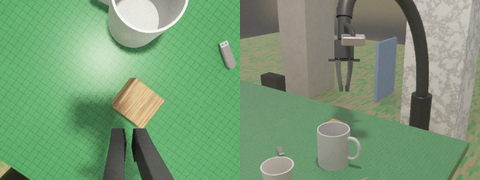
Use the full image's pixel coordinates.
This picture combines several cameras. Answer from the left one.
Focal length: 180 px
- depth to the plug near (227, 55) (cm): 32.4
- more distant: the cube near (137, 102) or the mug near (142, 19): mug
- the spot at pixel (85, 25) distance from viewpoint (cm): 30.5
